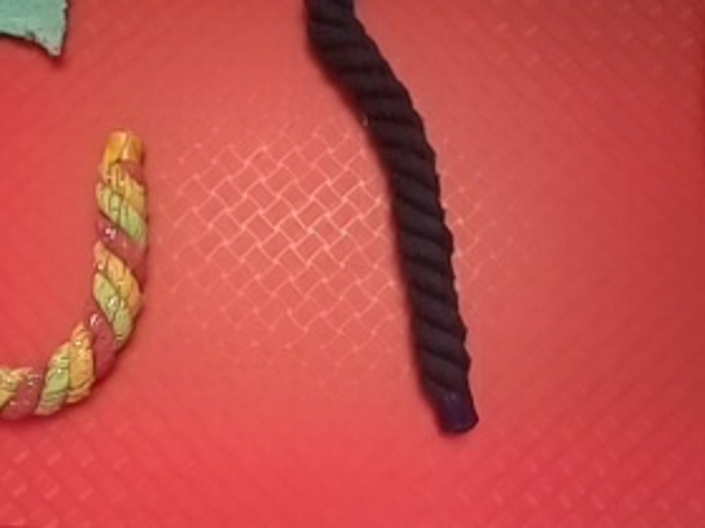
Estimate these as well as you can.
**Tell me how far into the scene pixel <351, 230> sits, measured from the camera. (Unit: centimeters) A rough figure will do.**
30 centimeters

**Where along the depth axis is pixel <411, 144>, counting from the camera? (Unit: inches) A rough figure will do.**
12 inches

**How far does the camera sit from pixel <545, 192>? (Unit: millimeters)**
312 millimeters

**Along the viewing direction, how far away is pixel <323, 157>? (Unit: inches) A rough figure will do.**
12 inches

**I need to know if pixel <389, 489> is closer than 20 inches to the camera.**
yes

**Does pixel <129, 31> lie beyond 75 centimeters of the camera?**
no

